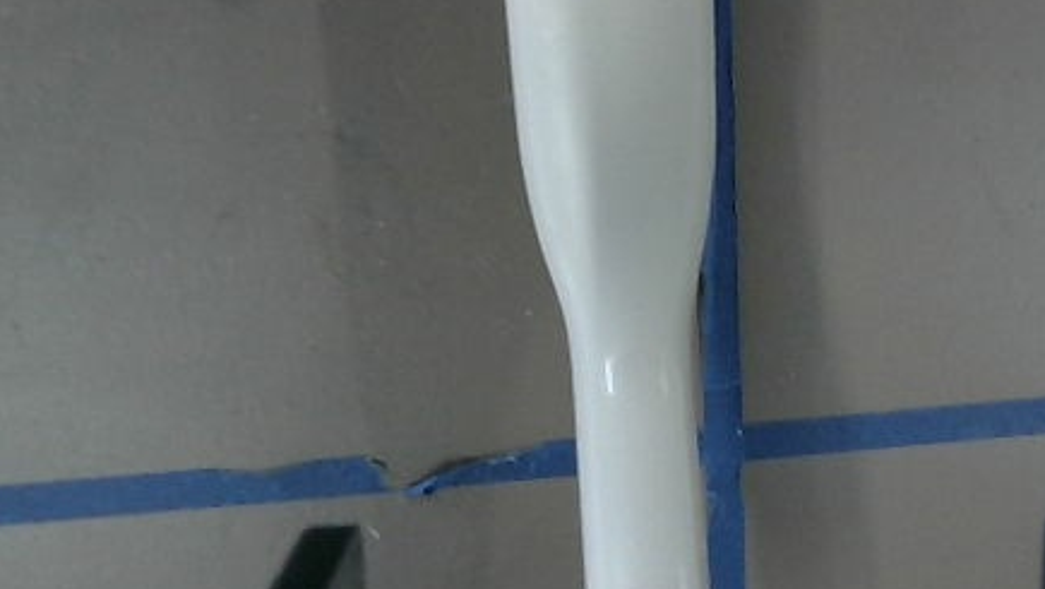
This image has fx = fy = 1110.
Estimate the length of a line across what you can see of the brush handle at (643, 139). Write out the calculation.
True span: about 3.7 cm
Endpoints: (519, 145), (711, 136)
Span in pixels = sqrt((711 - 519)^2 + (145 - 136)^2) = 192 px
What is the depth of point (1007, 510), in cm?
28.9
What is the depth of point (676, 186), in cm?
21.0
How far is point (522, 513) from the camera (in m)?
0.274
